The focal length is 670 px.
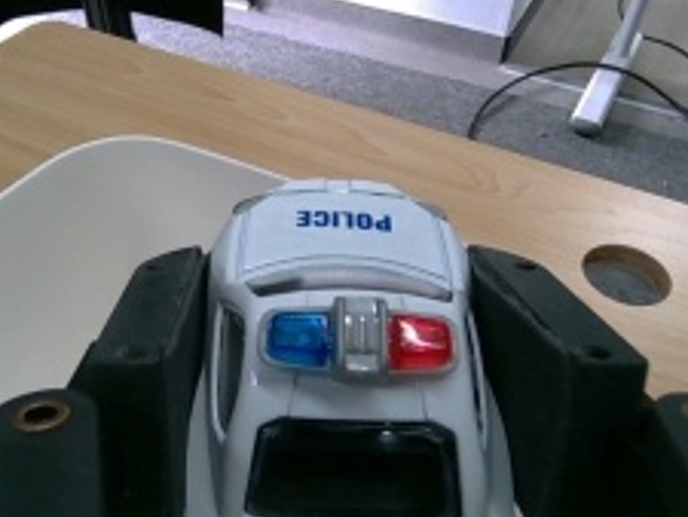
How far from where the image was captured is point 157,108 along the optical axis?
0.514 metres

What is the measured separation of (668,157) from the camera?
1.612 metres

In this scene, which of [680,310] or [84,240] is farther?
[680,310]

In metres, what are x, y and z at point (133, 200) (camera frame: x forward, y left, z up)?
(0.255, 0.083, 0.023)

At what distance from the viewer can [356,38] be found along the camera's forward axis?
6.294 ft

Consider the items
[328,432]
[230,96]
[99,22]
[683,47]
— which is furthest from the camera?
[683,47]

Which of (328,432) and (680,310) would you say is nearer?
(328,432)

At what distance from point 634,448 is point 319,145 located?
43.3 cm

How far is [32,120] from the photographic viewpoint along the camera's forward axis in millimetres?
495

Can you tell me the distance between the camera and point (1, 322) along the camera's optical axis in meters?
0.230

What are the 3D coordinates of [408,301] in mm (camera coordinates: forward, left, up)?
(84, -8, -5)

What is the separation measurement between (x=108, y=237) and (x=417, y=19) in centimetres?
172.9

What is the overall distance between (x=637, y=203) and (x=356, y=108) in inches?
8.32

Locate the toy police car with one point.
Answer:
[350,386]

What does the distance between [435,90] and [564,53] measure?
40.1 centimetres

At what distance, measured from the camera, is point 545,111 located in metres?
1.717

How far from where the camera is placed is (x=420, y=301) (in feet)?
0.277

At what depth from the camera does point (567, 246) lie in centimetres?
42.7
